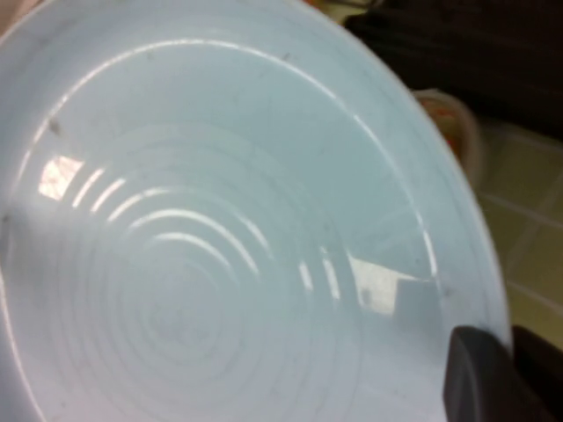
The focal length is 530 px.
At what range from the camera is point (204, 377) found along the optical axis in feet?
0.53

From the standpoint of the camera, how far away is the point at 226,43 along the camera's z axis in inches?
5.78

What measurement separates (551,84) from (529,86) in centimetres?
1.2

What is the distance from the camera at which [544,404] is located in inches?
3.40

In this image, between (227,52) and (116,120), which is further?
(116,120)

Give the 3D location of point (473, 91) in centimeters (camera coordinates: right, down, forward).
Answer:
(12.0, -8.1, 33.4)

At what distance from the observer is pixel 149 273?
16.9 centimetres

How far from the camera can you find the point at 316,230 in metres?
0.15

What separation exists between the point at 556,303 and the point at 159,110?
227 mm

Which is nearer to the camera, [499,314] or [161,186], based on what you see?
[499,314]

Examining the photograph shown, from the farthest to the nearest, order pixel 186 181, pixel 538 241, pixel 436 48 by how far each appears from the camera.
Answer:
pixel 436 48 → pixel 538 241 → pixel 186 181

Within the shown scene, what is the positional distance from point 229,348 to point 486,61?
259 mm

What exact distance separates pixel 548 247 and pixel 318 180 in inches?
7.84

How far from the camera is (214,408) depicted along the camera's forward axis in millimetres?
159

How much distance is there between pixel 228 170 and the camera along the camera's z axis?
15.8cm

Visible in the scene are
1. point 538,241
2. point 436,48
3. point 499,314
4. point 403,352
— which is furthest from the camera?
point 436,48

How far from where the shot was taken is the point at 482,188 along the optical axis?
0.32 m

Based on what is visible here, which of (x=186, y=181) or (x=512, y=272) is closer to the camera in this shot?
(x=186, y=181)

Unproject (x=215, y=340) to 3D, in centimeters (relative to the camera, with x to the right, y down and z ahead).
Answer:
(-1.9, 3.6, 16.1)

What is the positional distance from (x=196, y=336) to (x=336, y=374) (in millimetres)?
45

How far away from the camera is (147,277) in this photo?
0.17m

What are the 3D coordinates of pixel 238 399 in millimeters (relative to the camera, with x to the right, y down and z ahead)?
(-12, 52, 156)

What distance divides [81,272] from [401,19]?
29.5cm
